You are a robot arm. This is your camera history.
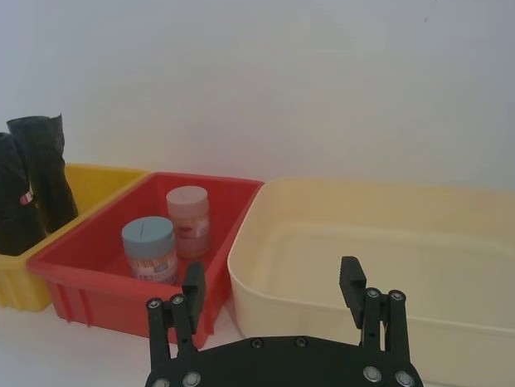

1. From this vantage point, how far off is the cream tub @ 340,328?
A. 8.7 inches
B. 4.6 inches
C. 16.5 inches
A
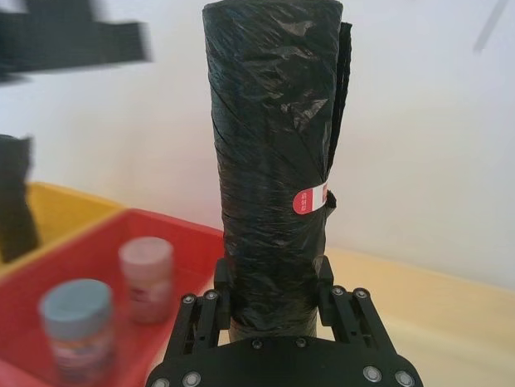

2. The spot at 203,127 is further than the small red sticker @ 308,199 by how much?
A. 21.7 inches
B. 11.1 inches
B
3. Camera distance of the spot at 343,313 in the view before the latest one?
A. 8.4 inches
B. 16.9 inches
A
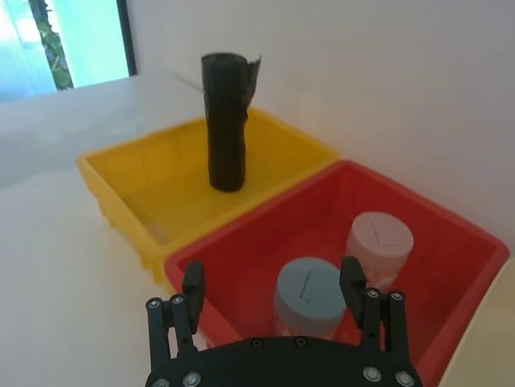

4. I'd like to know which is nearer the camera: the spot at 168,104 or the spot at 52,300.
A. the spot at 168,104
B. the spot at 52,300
B
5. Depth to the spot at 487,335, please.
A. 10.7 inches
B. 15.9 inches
A
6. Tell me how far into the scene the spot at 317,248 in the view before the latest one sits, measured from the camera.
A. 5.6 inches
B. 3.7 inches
A
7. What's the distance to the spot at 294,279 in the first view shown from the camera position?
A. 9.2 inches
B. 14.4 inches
B
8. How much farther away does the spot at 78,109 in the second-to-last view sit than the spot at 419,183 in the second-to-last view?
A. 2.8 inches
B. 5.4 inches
B
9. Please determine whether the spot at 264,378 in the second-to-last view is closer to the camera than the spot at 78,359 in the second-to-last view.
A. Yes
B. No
A
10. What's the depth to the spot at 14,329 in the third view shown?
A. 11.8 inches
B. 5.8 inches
A
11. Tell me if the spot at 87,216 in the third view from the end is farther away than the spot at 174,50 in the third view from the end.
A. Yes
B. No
B
